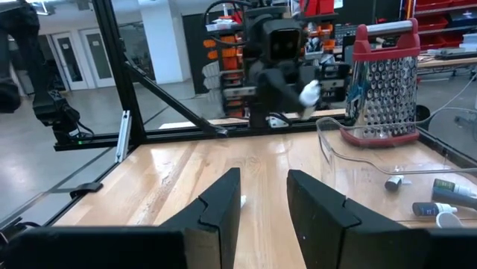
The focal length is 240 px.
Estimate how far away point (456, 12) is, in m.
3.471
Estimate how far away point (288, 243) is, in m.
0.324
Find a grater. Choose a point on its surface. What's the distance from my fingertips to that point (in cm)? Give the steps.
Where the fingertips would meet: pixel (262, 177), depth ≈ 10.9 cm
Grater: pixel (381, 94), depth ≈ 51.1 cm
Ahead = object depth - fingertip depth = 51.1 - 10.9 = 40.2 cm
Right of the fingertips ≈ 29.3 cm
Down from the fingertips ≈ -10.6 cm
Straight-line distance = √(ahead² + right² + down²) = √(40.2² + 29.3² + (-10.6)²) = 50.9 cm
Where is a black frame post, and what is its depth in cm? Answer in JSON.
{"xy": [139, 131], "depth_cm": 71.1}
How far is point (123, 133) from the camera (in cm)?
66.2
